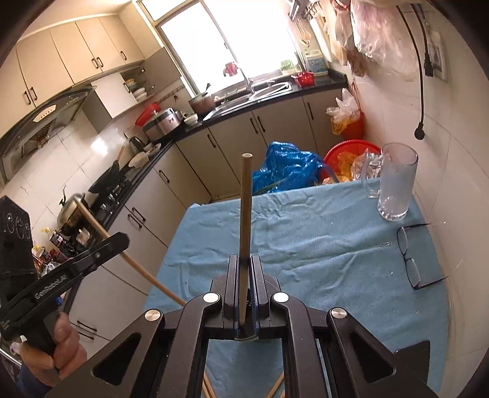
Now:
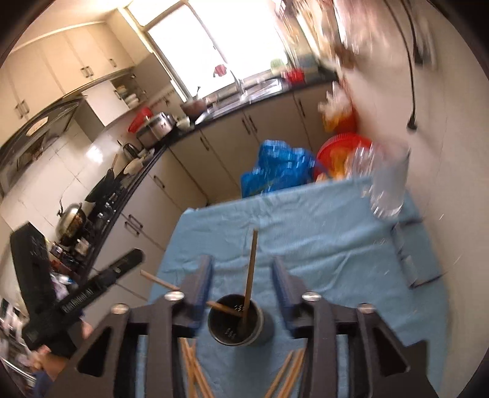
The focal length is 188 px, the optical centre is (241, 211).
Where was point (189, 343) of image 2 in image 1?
hidden
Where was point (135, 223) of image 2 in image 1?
[138, 216]
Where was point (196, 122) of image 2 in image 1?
[204, 119]
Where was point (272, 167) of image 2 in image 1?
[280, 167]
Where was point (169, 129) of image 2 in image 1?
[176, 124]
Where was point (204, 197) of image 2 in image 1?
[209, 195]
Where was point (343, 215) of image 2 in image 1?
[351, 215]
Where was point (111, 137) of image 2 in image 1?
[118, 129]
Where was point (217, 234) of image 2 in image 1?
[223, 230]
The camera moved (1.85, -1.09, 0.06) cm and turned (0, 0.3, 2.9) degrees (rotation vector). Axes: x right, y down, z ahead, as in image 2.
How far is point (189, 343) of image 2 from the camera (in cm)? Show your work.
Match in image 1: hidden, so can't triangulate
Depth: about 32.2 cm
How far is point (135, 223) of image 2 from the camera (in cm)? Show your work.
Match in image 1: (138, 216)
Lens distortion: too large to triangulate
Depth: about 107.5 cm
